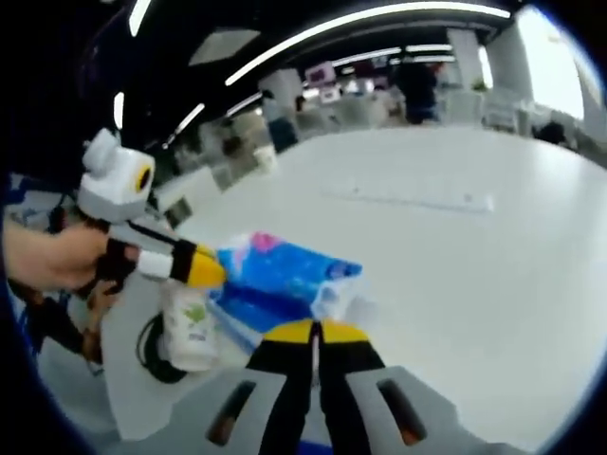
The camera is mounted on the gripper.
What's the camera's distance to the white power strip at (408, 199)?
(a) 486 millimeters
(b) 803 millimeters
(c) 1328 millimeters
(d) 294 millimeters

d

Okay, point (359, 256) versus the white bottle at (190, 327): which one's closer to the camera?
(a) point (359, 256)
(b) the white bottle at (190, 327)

b

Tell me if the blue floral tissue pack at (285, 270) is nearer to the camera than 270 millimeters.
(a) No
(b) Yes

b

